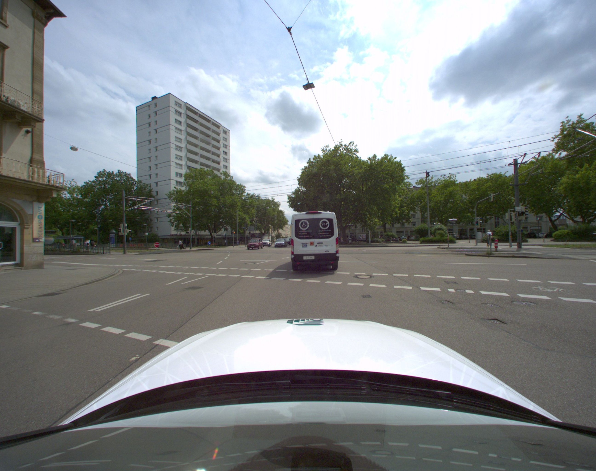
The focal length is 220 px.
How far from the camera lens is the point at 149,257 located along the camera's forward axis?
21762 mm

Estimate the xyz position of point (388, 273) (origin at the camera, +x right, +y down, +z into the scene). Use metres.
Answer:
(3.27, 1.46, 8.50)

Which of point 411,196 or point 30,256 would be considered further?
point 411,196

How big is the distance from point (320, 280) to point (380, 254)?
32.7 feet

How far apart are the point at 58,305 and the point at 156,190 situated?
75775 mm

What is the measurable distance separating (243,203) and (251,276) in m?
57.8

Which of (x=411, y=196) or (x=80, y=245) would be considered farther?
(x=411, y=196)

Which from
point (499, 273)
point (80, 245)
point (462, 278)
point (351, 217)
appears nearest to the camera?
point (462, 278)

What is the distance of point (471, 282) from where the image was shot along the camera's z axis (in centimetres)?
656

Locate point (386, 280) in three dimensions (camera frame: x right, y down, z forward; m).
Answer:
(2.71, 1.46, 7.15)

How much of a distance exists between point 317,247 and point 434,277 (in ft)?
13.4

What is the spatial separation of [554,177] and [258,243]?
197ft

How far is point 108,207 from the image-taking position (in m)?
63.3

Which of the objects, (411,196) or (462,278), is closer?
(462,278)

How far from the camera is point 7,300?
6.52 metres

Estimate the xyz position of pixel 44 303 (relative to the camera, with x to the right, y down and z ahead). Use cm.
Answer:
(-688, 184, 596)

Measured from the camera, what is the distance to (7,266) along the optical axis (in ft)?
37.9

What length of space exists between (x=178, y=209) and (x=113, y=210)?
15348mm

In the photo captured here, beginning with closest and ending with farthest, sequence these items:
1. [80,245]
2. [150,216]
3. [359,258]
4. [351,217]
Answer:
1. [359,258]
2. [80,245]
3. [351,217]
4. [150,216]

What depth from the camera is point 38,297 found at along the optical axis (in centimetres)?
705

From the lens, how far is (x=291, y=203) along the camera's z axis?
4413 centimetres

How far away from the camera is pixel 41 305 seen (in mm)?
5720

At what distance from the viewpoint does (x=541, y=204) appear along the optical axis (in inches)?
2254
